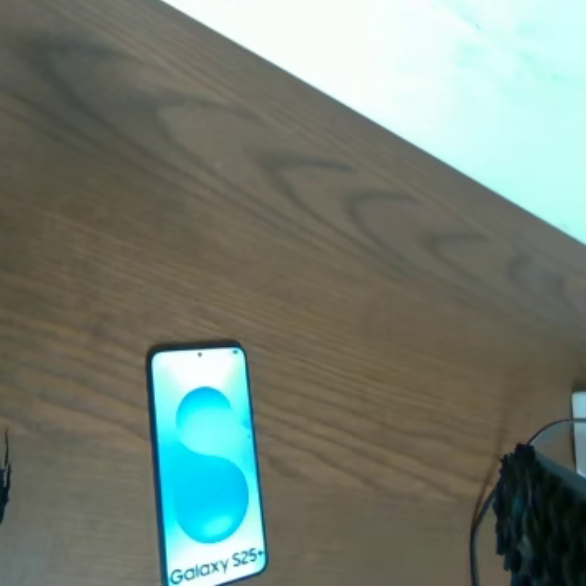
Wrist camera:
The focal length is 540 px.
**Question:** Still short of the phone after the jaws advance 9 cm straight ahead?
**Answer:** Yes

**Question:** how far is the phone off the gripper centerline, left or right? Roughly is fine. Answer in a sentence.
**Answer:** It comes to 3 cm left.

